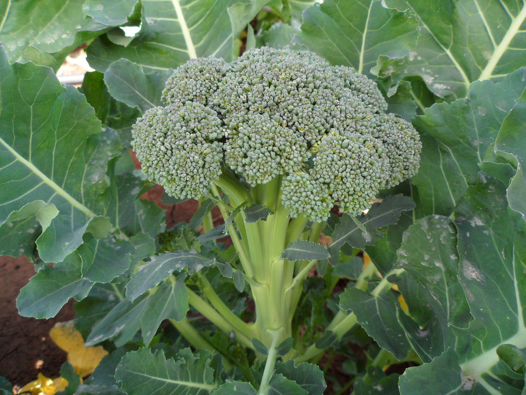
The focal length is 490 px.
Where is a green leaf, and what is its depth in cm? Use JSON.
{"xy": [434, 284], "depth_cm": 28.9}
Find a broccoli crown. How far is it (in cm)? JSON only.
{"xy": [277, 131], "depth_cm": 25.8}
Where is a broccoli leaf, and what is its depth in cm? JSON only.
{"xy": [164, 270], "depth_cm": 26.5}
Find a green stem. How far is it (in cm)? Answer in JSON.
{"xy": [235, 237], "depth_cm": 31.9}
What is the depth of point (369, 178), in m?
0.261
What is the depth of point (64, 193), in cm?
30.9
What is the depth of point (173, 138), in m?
0.263
